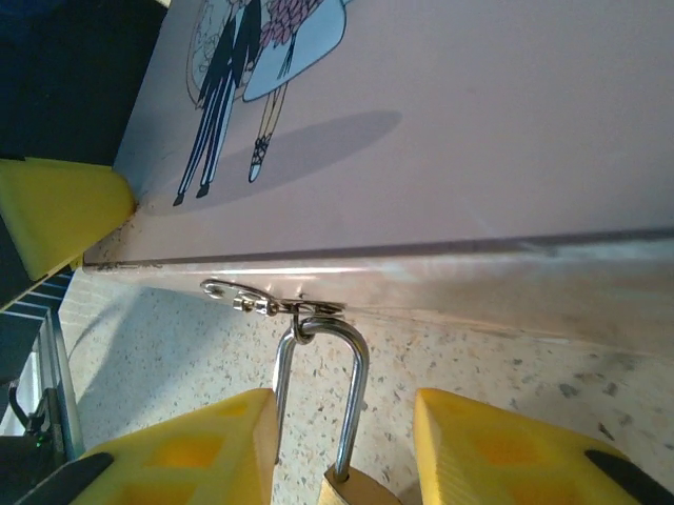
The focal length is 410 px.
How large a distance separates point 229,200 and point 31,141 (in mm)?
647

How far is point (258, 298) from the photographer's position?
95mm

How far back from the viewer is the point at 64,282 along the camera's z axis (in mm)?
637

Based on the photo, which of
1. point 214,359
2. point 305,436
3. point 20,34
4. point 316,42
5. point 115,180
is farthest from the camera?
point 20,34

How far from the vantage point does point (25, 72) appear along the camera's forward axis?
0.546 meters

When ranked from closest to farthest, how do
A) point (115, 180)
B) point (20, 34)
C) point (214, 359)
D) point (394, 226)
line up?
point (394, 226)
point (115, 180)
point (214, 359)
point (20, 34)

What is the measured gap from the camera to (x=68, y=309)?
53.7 centimetres

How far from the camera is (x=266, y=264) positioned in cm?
7.2

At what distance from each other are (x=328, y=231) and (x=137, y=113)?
6.08 inches

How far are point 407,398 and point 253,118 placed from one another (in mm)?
102

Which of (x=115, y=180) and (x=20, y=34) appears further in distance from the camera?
(x=20, y=34)

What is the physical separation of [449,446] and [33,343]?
2.502ft

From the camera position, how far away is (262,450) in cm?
7.9

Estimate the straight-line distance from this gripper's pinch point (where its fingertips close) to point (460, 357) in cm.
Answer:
5.4

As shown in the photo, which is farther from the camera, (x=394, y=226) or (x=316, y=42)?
(x=316, y=42)

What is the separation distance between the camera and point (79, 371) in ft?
1.386

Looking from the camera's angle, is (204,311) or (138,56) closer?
(204,311)

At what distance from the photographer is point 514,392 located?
117mm

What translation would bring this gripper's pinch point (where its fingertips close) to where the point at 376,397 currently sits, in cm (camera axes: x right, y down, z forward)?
(1.2, 1.6, 5.7)

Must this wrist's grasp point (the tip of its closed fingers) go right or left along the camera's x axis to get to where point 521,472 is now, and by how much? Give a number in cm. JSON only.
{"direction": "right", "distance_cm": 2.5}

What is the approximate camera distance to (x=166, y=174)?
0.408 feet

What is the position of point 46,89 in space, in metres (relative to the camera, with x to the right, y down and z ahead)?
(-0.403, -0.231, 0.564)

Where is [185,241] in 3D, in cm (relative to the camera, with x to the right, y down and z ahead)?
(-3.7, -0.4, 9.9)

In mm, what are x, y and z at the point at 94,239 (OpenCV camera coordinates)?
(-76, -5, 128)

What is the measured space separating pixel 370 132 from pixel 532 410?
0.092 m

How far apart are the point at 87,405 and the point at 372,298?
40.1 cm

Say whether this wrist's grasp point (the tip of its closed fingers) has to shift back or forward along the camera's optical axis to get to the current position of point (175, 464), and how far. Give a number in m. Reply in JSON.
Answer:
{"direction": "back", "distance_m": 0.023}
